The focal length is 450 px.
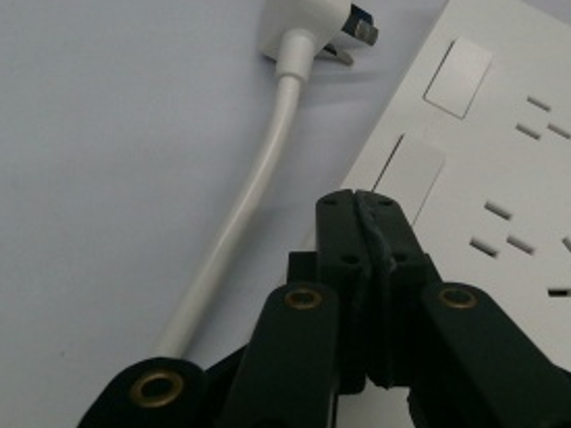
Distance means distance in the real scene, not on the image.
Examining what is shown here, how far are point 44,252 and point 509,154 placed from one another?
0.137m

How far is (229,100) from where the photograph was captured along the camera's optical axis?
159 millimetres

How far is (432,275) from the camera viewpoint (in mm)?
80

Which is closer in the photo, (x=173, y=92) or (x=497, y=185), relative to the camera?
(x=497, y=185)

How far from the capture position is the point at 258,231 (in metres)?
0.140

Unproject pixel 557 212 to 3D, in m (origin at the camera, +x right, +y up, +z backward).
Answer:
(0.077, 0.000, -0.122)

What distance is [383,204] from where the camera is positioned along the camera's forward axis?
97 millimetres

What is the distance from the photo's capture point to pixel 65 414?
0.381 ft

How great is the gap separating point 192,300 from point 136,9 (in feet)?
0.380

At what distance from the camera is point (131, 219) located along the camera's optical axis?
13.8 centimetres

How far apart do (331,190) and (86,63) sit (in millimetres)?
94

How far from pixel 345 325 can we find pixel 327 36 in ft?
0.329

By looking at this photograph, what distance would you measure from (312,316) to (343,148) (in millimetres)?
95

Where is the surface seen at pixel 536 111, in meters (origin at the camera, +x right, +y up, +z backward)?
(0.079, 0.032, -0.136)

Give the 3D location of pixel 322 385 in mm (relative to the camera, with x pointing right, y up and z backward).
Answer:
(5, -21, -56)

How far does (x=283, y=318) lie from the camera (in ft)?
0.224

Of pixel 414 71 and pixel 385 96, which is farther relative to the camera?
pixel 385 96

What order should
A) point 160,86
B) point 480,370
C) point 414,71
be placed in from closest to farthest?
1. point 480,370
2. point 414,71
3. point 160,86

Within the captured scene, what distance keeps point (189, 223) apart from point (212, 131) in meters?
0.033

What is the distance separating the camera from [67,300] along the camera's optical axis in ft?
0.419

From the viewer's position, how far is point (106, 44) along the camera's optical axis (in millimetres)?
164

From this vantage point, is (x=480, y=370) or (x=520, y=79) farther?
(x=520, y=79)

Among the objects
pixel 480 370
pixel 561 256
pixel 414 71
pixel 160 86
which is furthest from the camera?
pixel 160 86
